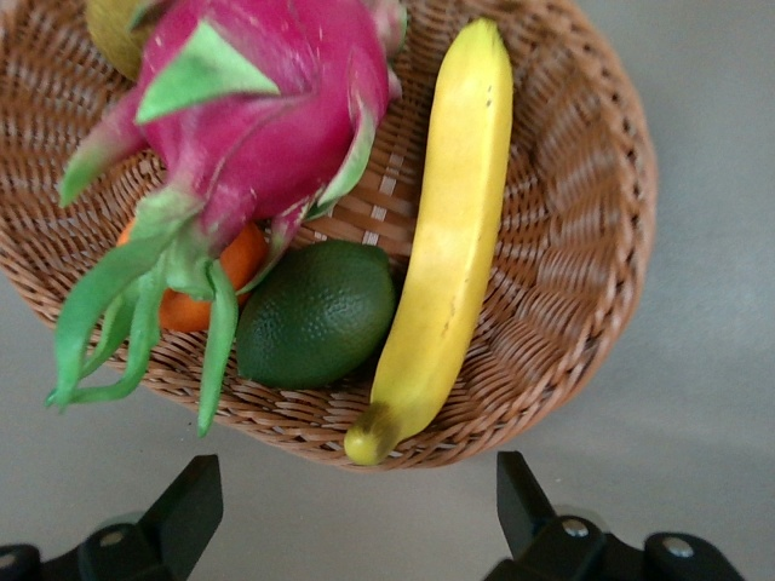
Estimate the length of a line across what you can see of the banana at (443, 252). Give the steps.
True span ≈ 18.3 cm
Opposite edges: (393, 449), (500, 35)
Span in the image = sqrt((500 - 393)^2 + (449 - 35)^2) = 428 px
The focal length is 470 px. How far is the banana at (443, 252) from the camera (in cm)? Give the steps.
Distance = focal length * true span / span in the image = 470 * 18.3 / 428 = 20.1 cm
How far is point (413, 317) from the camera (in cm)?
21.6
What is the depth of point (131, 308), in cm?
18.4
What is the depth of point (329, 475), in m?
0.286
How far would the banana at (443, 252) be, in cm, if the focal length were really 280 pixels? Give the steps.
Distance = focal length * true span / span in the image = 280 * 18.3 / 428 = 12.0 cm
